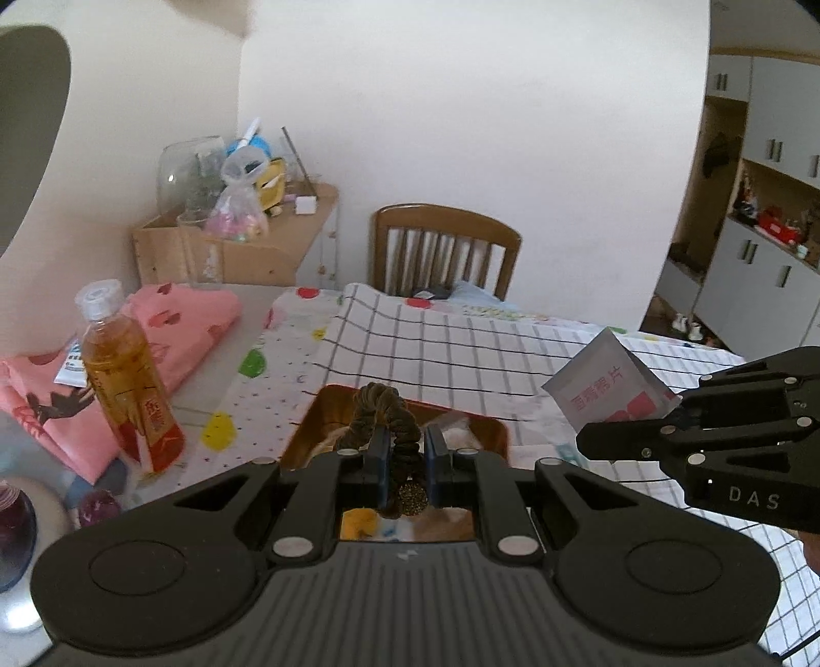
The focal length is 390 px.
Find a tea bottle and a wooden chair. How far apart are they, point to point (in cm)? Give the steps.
Tea bottle: at (126, 380), depth ≈ 25.1 cm
Wooden chair: at (441, 247), depth ≈ 119.6 cm
Difference across the image ≈ 47.4 cm
Depth difference = 119.6 - 25.1 = 94.5 cm
Straight-line distance = sqrt(difference across the image^2 + depth difference^2) = sqrt(47.4^2 + 94.5^2) = 105.7 cm
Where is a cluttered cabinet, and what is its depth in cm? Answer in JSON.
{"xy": [231, 241], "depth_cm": 61.5}
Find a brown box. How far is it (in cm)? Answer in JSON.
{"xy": [303, 436], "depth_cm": 31.6}
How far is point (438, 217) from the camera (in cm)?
111.3
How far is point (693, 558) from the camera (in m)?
0.04
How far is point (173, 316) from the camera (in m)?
0.49
